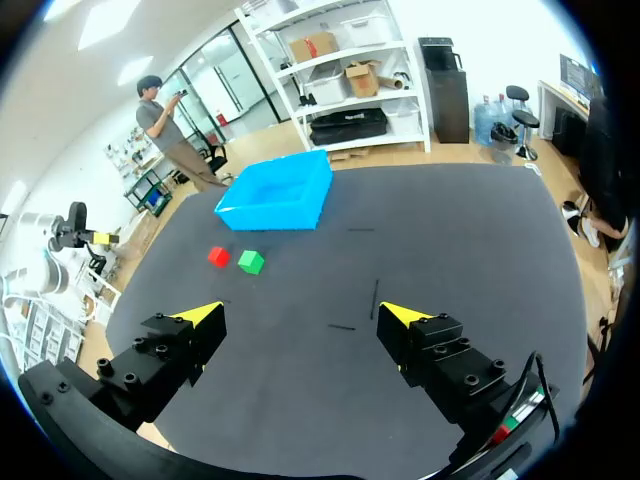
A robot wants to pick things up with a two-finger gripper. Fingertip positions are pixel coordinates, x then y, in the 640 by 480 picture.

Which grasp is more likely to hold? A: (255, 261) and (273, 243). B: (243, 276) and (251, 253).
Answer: B

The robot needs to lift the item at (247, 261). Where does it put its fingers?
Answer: [[244, 281], [262, 249]]

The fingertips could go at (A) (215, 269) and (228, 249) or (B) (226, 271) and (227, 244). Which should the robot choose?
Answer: A

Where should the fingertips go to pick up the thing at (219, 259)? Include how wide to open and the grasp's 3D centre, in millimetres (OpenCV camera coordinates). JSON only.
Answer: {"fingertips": [[212, 268], [229, 248]], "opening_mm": 59, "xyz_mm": [-187, 54, 424]}

